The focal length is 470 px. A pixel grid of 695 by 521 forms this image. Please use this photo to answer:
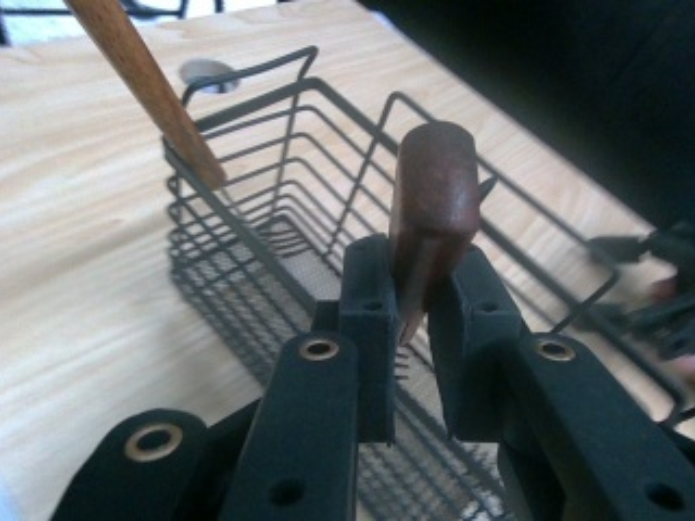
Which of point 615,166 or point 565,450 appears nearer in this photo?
point 565,450

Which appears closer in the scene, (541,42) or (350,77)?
(350,77)

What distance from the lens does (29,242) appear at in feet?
0.90

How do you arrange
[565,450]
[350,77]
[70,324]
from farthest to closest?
[350,77]
[70,324]
[565,450]

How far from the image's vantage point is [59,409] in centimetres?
22.7

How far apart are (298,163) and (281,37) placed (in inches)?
7.36

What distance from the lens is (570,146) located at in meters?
1.25

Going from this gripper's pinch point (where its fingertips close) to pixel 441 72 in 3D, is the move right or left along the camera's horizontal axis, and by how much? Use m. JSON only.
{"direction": "right", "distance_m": 0.093}

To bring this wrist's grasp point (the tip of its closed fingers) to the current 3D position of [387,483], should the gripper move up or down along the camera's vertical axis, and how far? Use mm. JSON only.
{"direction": "down", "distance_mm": 109}

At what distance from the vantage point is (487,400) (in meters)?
0.08

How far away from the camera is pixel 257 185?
0.35m

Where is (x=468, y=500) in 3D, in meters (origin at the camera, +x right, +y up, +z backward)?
(0.064, -0.128, -0.247)

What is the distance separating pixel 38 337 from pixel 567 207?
0.42 m

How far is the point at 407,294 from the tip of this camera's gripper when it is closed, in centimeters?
1.9

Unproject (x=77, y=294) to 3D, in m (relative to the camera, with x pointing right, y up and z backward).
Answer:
(-0.149, -0.019, -0.262)

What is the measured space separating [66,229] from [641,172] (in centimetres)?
126.7

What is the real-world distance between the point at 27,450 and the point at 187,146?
0.16 m

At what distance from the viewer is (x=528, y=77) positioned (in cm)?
126.7

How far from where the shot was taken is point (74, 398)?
0.23 meters

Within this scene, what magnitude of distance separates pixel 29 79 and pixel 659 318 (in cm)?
46.7

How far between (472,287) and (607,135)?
130.6cm

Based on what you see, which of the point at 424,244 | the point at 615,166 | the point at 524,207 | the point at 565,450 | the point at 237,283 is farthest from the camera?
the point at 615,166

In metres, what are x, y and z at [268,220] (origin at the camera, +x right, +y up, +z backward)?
(-0.054, 0.027, -0.322)

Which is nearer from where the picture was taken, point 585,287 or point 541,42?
point 585,287

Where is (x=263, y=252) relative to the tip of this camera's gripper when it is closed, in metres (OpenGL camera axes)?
(-0.043, 0.009, -0.052)

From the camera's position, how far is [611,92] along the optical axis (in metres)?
1.13

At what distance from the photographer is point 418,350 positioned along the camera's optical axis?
0.954 ft
